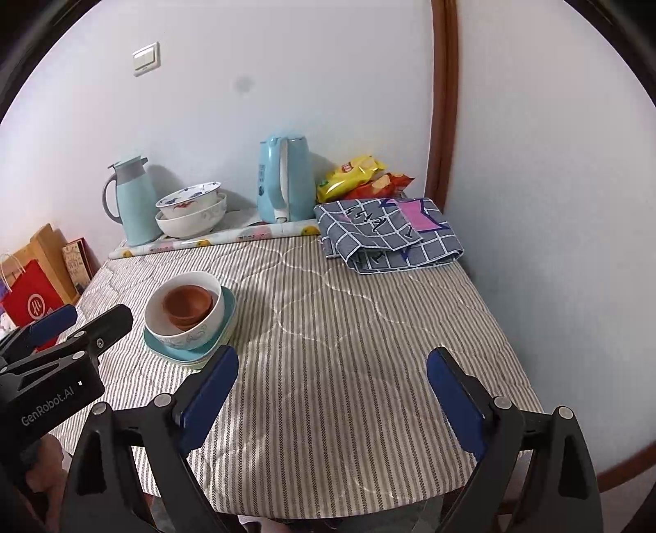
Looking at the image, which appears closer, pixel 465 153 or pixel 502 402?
pixel 502 402

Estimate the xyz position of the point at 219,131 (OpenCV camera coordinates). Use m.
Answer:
(-0.300, -0.391, 0.535)

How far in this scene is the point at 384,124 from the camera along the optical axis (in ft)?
1.918

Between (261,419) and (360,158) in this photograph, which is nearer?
(261,419)

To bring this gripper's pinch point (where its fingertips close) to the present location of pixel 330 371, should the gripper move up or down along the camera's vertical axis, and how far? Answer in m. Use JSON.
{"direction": "down", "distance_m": 0.079}

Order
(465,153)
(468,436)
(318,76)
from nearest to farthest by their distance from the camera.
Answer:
(468,436), (318,76), (465,153)

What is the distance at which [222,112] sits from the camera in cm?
50.4

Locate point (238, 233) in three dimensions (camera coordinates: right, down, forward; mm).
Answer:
(-206, -101, 518)

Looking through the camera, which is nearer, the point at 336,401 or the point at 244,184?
the point at 336,401

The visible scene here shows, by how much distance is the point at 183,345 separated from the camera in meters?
0.264

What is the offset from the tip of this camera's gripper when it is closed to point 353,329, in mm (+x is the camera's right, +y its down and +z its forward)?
(27, 35, 225)

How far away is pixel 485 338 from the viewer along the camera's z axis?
329 mm

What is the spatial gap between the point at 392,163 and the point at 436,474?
0.718 m

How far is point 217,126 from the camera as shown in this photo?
0.525m

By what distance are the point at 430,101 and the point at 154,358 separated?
862mm

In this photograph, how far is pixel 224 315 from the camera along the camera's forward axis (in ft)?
1.064

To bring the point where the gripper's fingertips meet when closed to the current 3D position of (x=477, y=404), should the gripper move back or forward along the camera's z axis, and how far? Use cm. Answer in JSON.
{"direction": "back", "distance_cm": 6.0}

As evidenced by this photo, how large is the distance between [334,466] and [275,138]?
0.527 metres

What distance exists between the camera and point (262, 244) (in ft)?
1.716

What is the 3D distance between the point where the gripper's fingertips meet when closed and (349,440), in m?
0.175

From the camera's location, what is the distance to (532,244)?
0.369 metres

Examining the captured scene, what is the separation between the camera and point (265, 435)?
23.7cm

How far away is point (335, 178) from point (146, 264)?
510 mm

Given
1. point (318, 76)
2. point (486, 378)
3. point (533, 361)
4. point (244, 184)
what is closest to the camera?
point (486, 378)

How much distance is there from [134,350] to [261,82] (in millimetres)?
650

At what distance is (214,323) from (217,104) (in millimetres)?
565

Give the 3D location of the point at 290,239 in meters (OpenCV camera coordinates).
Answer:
(-0.093, -0.086, 0.534)
